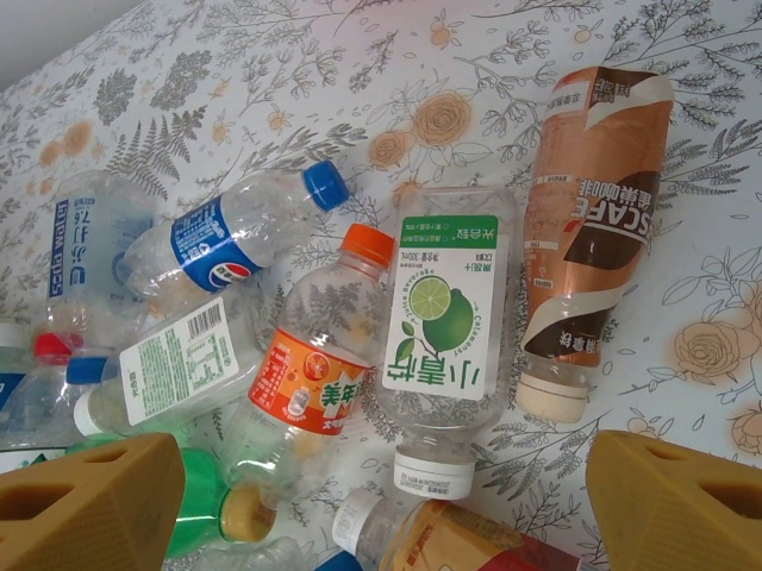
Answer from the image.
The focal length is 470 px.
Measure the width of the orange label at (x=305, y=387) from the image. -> around 5.3 cm
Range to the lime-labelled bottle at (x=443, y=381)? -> around 22.8 cm
